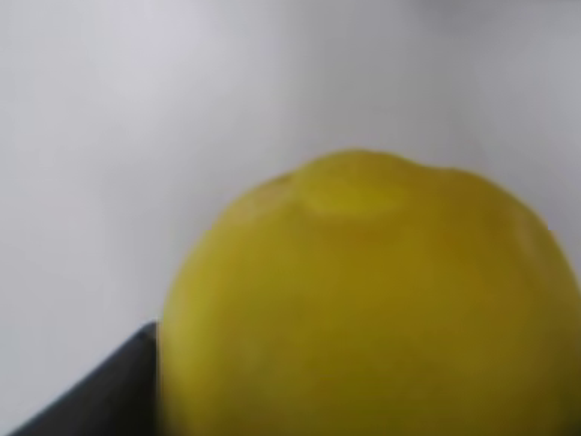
Depth to the spot at (x=234, y=149), please. A rough figure will do. Write numbers in words.
twenty-three centimetres

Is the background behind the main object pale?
Yes, the background is a pale whitish grey.

Tell me the distance between the camera and the lemon at (x=374, y=364). A rough figure will do. Write numbers in words.
eight centimetres

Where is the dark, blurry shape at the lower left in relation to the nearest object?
Next to the yellow object

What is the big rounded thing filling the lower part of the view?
It is a blurry, smooth yellow object that looks like a fruit, possibly a lemon.

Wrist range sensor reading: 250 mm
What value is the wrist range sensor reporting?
The wrist range sensor is reporting 250 mm.

